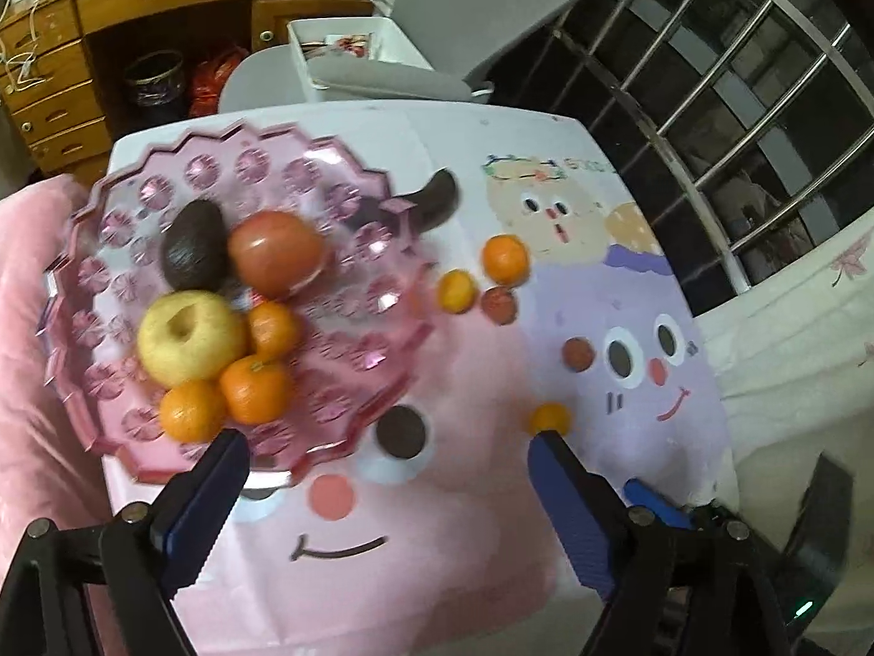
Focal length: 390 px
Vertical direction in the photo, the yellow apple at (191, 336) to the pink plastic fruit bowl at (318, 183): up.
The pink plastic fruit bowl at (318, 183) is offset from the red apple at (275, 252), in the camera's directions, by 1.9 cm to the right, 6.7 cm up and 4.8 cm forward.
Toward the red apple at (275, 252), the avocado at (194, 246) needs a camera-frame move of 6.0 cm to the right, 0.7 cm down and 0.3 cm forward.
